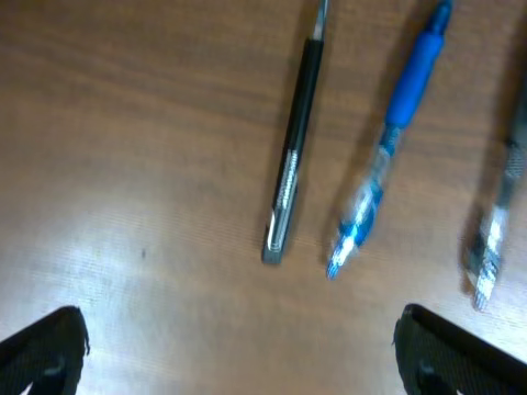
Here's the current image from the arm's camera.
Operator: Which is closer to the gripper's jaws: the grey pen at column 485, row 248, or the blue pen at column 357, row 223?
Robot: The blue pen.
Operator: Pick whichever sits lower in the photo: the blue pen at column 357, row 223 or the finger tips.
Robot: The finger tips.
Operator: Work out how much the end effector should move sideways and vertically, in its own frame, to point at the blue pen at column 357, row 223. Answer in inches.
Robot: Right: 2.3 inches, down: 0.8 inches.
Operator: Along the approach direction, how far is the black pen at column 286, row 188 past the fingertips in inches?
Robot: Around 3.8 inches.
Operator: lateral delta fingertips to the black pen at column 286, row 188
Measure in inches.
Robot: Right: 0.8 inches.
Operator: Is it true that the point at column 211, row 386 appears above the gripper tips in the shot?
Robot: No.
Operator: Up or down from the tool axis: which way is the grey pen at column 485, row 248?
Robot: Down.
